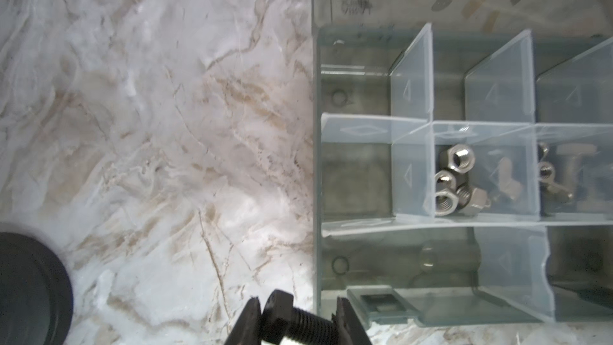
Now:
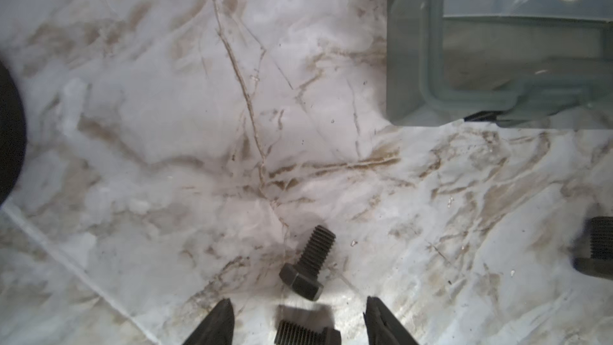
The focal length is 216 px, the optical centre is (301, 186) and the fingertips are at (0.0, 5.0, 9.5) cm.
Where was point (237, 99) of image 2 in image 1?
[213, 279]
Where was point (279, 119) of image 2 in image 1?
[241, 292]
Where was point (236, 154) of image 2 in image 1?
[211, 317]
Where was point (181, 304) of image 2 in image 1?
out of view
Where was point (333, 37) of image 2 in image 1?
[279, 234]
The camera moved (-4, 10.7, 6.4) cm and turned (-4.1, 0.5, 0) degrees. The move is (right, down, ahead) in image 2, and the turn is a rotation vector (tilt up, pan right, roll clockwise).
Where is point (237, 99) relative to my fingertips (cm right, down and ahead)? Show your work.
Same point in image 1: (213, 279)
Lens distortion: small, but non-square pixels can throw off triangulation
Estimated depth ≈ 12.4 cm
Right of the camera ≈ -3.7 cm
Down from the camera ≈ -4.7 cm
Offset = (right, down, depth) - fingertips = (-3.7, -4.7, 12.4) - (0.0, 5.0, 9.5) = (-3.7, -9.7, 2.9) cm
Is that point where the fingertips would close? no
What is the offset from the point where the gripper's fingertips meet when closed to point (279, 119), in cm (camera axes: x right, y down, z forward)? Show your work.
Same point in image 1: (241, 292)
Lens distortion: small, but non-square pixels can throw off triangulation
Estimated depth ≈ 12.5 cm
Right of the camera ≈ -1.3 cm
Down from the camera ≈ -3.6 cm
Offset = (right, down, depth) - fingertips = (-1.3, -3.6, 12.5) - (0.0, 5.0, 9.5) = (-1.3, -8.6, 3.0) cm
Is that point where the fingertips would close? no
